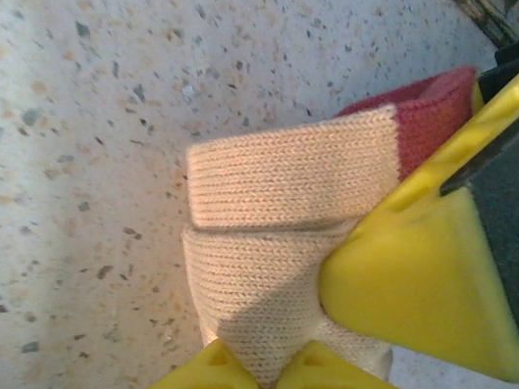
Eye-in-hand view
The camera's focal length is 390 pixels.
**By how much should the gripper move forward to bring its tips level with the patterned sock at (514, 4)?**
roughly 178 mm

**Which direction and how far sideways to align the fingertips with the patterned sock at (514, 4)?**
right 138 mm

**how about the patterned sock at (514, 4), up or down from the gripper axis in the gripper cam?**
up

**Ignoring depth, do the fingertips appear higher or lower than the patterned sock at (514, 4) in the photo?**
lower

